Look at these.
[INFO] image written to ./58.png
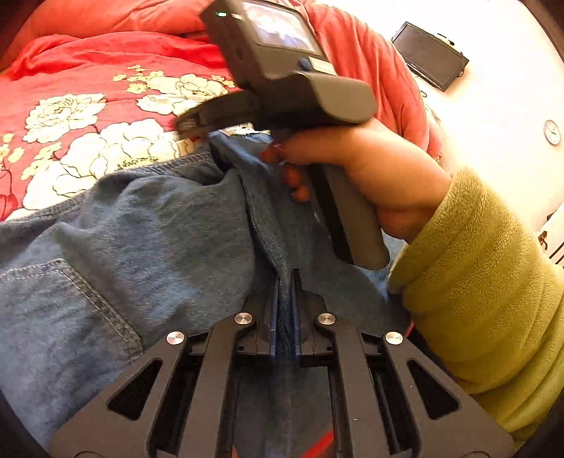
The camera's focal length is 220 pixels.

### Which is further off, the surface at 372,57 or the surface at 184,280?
surface at 372,57

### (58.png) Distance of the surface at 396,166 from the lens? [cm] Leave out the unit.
8.9

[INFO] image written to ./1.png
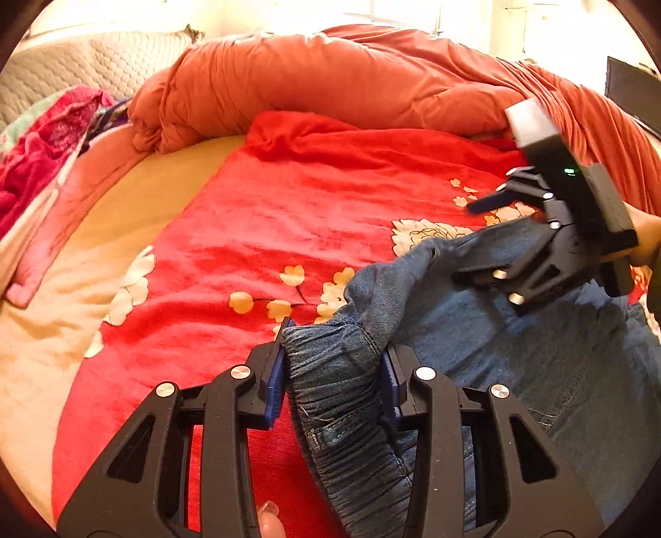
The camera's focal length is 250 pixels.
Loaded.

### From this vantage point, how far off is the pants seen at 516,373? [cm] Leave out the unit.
11.7

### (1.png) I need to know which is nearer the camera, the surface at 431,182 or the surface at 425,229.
surface at 425,229

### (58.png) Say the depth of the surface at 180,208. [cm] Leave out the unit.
11.4

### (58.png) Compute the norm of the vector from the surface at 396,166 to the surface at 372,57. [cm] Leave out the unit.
53.8

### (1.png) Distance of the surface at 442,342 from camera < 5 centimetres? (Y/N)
N.

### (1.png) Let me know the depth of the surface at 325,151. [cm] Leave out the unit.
36.1

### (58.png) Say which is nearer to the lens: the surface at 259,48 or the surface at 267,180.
surface at 259,48

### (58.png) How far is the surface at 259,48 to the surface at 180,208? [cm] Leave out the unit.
9.6

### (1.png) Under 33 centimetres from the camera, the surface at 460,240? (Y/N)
Y.

